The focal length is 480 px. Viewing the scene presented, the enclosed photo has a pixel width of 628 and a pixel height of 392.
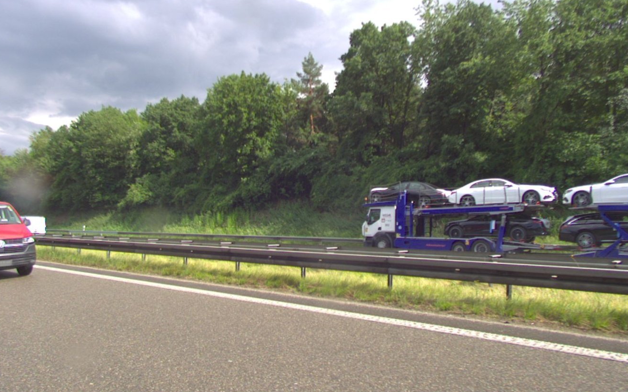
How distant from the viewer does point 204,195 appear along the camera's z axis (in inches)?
2123

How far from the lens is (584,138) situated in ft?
103

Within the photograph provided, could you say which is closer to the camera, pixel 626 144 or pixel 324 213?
pixel 626 144

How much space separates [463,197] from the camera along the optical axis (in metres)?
24.5

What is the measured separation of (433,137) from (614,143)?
1185 centimetres

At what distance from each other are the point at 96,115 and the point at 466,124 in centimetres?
5714

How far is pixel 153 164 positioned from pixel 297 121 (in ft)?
70.7

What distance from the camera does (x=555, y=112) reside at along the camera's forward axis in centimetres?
3111

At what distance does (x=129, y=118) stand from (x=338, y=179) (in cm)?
4775

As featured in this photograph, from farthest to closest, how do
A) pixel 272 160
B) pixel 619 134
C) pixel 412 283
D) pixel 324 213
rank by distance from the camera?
pixel 272 160, pixel 324 213, pixel 619 134, pixel 412 283

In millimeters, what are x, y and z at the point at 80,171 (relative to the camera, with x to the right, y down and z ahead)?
(-34866, -3617, 68884)

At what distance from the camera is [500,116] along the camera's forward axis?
48467 millimetres

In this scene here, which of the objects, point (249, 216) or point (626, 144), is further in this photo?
point (249, 216)

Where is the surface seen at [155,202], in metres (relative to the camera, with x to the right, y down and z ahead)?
(-20.00, 0.80, 58.64)

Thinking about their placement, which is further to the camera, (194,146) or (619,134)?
(194,146)

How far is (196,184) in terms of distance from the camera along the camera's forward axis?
55442 mm

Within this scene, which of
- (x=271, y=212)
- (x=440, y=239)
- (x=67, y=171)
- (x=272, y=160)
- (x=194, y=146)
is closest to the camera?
(x=440, y=239)

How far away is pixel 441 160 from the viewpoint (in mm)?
35689

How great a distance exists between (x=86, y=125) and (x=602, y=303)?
7465 centimetres

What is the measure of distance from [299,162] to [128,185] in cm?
3175

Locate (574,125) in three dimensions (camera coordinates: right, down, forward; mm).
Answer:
(17468, -4565, 33380)

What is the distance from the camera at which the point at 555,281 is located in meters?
6.55

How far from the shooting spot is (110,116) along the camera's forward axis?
73.9 m
